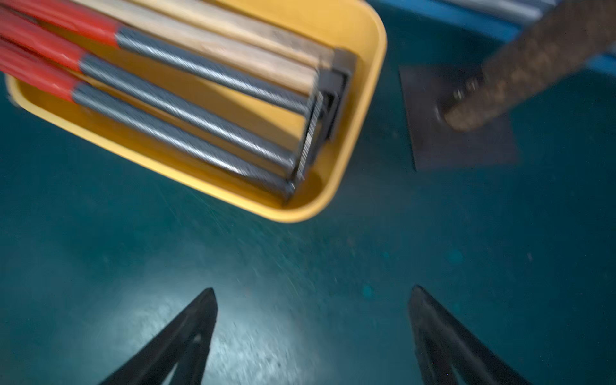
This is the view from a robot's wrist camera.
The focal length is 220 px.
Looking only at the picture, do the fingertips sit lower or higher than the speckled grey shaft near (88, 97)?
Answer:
lower
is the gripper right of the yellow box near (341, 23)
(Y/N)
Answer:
N
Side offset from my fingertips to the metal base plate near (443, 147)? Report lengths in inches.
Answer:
right: 7.1 in
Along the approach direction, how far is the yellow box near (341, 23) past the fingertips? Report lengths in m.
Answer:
0.262 m
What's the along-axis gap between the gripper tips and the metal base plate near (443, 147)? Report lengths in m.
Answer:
0.224 m
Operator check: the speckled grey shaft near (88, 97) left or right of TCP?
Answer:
left
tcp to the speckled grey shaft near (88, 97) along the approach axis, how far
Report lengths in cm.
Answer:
15.7 cm
